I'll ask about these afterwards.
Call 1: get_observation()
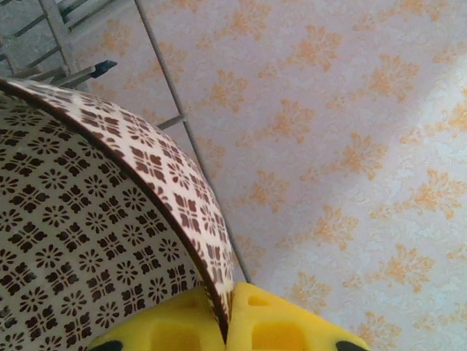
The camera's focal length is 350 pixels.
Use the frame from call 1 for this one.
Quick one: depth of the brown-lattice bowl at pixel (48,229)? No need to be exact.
13 cm.
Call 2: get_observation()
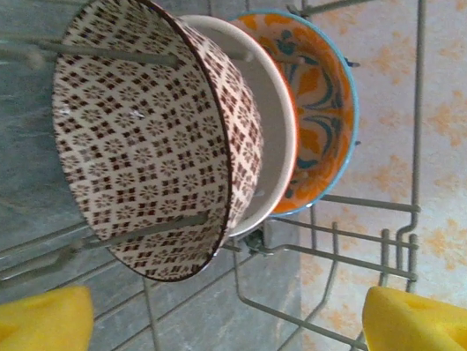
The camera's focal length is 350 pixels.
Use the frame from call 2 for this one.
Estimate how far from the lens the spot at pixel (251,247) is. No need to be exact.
33 cm.
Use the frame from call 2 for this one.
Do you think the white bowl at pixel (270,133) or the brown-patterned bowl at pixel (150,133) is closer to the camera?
The white bowl.
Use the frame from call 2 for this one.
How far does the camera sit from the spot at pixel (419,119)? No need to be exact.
39 cm.
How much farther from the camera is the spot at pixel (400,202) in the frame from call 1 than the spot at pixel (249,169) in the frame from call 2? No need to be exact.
28 cm.
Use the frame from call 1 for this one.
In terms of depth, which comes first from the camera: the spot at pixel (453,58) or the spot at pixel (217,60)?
The spot at pixel (453,58).
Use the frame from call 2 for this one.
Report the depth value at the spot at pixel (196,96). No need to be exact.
17 cm.
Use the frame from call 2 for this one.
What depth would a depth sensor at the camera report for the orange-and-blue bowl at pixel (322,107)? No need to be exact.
21 cm.
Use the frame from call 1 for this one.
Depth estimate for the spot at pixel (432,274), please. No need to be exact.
41 cm.
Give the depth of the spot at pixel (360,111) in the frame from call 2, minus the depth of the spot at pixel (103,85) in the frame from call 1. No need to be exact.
-7 cm.
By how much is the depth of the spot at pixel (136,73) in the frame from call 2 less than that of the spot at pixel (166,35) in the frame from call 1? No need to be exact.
29 cm.
